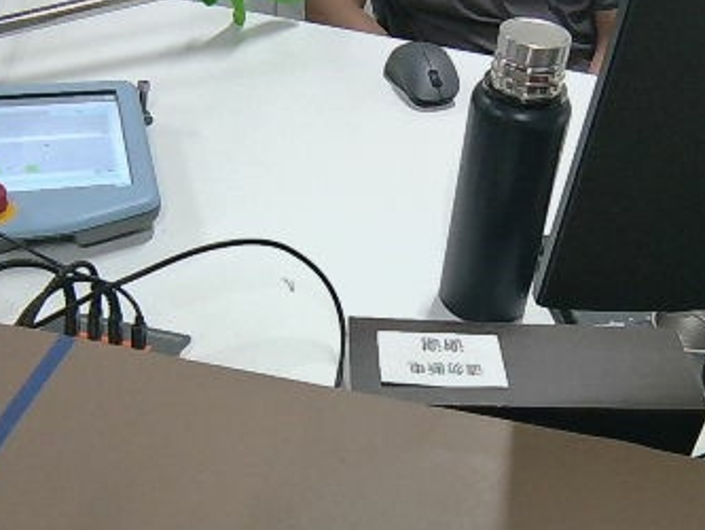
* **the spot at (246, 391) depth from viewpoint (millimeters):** 532
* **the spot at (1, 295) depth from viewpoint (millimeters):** 736
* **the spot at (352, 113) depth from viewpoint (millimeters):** 1000
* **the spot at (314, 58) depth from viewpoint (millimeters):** 1094
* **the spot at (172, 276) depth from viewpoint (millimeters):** 772
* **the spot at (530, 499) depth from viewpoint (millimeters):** 484
